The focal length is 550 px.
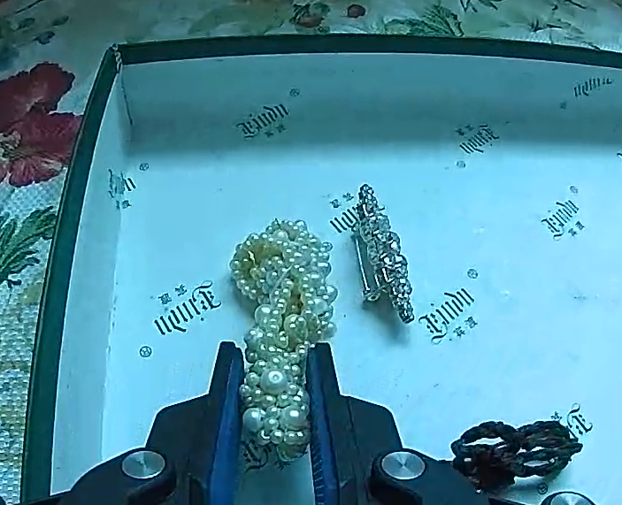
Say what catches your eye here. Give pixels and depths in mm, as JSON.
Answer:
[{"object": "box", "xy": [65, 276], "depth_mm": 116}]

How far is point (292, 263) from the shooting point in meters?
0.141

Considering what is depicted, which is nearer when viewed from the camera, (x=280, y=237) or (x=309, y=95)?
(x=280, y=237)

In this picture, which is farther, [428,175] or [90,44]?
[90,44]

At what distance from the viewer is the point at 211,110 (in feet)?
0.580

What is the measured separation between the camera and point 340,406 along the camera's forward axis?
0.098m

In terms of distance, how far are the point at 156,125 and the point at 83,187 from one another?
5.2cm

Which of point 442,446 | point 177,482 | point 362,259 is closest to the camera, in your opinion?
point 177,482

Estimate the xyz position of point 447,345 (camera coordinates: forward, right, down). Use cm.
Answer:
(14.5, 3.7, 2.5)

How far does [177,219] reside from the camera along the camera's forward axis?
6.37 inches

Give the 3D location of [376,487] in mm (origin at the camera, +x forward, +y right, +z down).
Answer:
(78, 10, 36)

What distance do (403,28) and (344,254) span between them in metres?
0.132

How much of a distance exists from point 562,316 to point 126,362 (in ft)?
0.410

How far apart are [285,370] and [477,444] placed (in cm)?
4.7

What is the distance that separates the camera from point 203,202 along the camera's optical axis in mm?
166

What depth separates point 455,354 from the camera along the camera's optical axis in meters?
0.143

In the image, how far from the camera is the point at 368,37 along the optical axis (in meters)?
0.170

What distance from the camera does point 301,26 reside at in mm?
239
